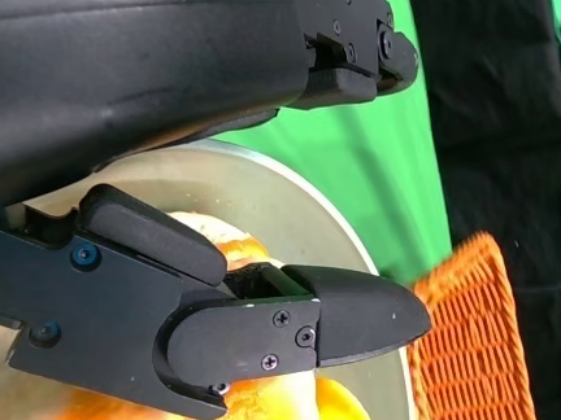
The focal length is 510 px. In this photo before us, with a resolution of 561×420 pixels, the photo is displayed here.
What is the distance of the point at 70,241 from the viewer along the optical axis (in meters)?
0.083

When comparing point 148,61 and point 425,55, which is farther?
point 425,55

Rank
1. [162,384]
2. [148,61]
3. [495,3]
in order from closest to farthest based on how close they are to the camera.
[148,61] < [162,384] < [495,3]

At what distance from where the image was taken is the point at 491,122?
2.443ft

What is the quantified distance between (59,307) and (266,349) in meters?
0.039

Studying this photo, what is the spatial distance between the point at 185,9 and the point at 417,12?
76.9 centimetres

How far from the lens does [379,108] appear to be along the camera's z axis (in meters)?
0.424

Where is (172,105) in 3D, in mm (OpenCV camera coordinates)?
(-15, -14, 73)

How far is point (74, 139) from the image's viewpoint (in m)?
0.066

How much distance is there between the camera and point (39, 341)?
0.270 ft

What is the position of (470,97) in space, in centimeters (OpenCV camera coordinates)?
(28.6, -16.9, 75.5)

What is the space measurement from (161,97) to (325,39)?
0.053 metres

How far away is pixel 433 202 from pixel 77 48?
45.1 cm

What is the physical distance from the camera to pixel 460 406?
388 millimetres

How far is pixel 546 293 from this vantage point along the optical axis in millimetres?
729

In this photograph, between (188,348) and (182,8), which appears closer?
(182,8)

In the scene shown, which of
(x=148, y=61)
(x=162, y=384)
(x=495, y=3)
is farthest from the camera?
(x=495, y=3)

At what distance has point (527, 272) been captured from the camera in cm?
74.1

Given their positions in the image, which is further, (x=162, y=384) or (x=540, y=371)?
(x=540, y=371)

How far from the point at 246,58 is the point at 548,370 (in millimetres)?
828

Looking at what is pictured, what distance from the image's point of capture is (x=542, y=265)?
2.394ft

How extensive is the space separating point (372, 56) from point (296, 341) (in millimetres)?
71

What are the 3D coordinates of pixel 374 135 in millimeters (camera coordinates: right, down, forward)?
(76, -60, 412)
